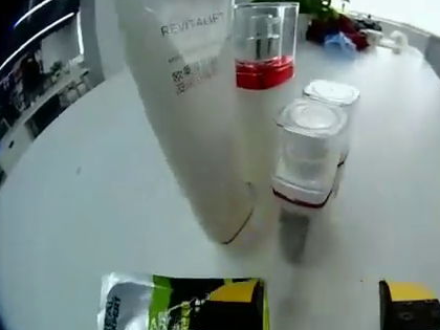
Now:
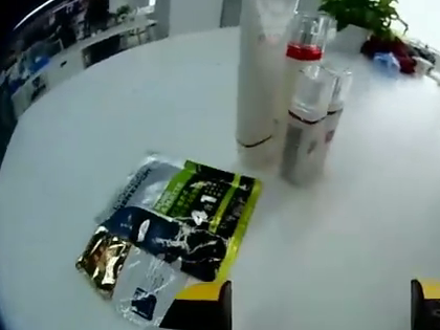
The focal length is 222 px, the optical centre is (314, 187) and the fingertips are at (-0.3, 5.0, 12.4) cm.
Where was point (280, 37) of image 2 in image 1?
[217, 61]
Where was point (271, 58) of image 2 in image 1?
[211, 105]
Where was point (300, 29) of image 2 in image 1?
[248, 35]
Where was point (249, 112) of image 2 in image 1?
[206, 197]
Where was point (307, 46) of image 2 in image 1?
[267, 62]
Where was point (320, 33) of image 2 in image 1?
[283, 31]
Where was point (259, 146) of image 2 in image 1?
[239, 234]
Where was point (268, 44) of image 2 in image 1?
[198, 83]
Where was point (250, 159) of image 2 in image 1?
[234, 251]
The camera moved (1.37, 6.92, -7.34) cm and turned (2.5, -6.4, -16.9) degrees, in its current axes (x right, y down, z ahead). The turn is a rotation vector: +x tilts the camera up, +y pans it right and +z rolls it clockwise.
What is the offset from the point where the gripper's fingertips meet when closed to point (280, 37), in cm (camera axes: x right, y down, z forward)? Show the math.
Same point in image 1: (217, 61)
Lens distortion: too large to triangulate
Estimated depth: about 15.6 cm
Right of the camera: about -2.9 cm
Down from the camera: about -12.8 cm
From the fingertips = (right, down, depth) - fingertips = (-2.9, -12.8, 15.6) - (-0.3, 5.0, 12.4) = (-2.6, -17.8, 3.2) cm
Would the fingertips close on that exact spot? no
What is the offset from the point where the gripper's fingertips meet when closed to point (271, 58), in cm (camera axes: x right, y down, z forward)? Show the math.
Same point in image 1: (211, 105)
Lens distortion: too large to triangulate
Estimated depth: about 16.4 cm
Right of the camera: about -3.7 cm
Down from the camera: about -11.1 cm
From the fingertips = (right, down, depth) - fingertips = (-3.7, -11.1, 16.4) - (-0.3, 5.0, 12.4) = (-3.4, -16.1, 4.0) cm
Would the fingertips close on that exact spot? no
